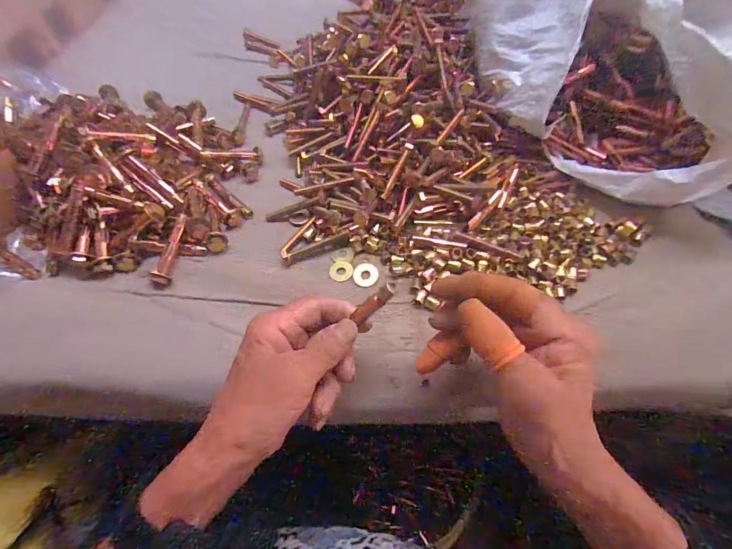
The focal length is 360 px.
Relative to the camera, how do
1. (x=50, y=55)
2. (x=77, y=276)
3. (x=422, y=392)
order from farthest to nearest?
(x=50, y=55) > (x=77, y=276) > (x=422, y=392)

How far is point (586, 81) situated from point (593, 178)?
110 mm

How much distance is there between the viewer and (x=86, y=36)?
0.51 meters

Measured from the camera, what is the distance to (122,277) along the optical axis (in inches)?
12.38

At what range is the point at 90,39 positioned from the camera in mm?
512

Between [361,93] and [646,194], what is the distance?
11.17 inches

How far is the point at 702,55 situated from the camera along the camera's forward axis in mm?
255

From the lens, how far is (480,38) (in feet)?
1.26

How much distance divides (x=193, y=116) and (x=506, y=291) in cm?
38.4

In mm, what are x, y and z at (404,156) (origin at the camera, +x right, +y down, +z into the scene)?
(36, -112, 343)

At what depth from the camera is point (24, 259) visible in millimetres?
314

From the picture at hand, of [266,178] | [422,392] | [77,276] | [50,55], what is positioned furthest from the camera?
[50,55]

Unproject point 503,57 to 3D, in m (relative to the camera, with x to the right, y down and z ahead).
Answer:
(0.140, -0.221, 0.368)

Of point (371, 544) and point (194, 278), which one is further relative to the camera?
point (194, 278)

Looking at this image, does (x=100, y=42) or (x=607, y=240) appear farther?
(x=100, y=42)

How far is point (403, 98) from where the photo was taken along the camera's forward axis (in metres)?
0.38

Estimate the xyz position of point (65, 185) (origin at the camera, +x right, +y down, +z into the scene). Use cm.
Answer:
(-25.0, -7.4, 30.1)

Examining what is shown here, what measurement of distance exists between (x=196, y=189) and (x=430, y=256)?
0.24 m

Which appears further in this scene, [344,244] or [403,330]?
[344,244]

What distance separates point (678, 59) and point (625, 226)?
0.427 ft

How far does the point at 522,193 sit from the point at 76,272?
0.40m

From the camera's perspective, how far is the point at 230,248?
1.100 feet

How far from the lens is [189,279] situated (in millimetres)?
320
